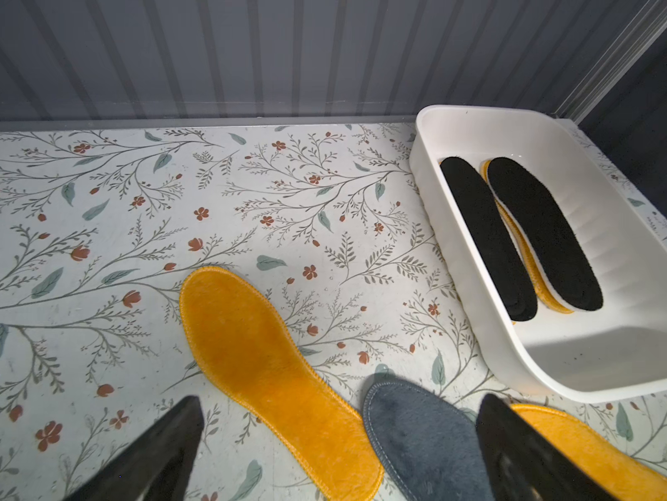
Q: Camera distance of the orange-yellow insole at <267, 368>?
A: ~25.1 cm
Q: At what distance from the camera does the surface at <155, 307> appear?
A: ~27.1 cm
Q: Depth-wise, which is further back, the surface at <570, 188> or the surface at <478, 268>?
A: the surface at <570, 188>
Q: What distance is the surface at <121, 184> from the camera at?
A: ~33.3 cm
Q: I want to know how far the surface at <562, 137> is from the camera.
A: ~40.1 cm
